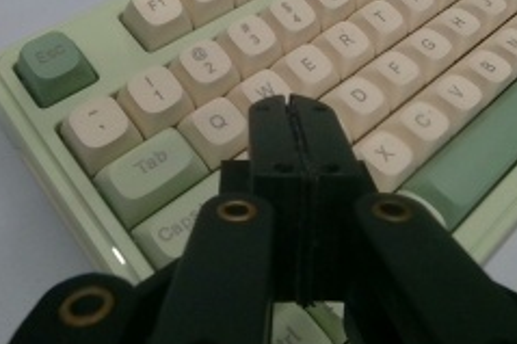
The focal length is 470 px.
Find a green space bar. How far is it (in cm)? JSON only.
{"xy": [459, 176], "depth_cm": 13.8}
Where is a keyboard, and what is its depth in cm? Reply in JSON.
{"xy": [438, 5], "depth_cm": 18.3}
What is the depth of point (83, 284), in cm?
6.0
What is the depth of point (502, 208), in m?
0.140
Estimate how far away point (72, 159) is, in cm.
13.3
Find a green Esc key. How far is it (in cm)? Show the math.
Pixel: (55, 70)
Endpoints: (37, 37), (68, 94)
Span in the image = √((68 − 37)² + (94 − 37)²) = 65 px
Actual span ≈ 1.9 cm
Depth = focal length × actual span / span in the image = 470 × 1.9 / 65 = 13.7 cm
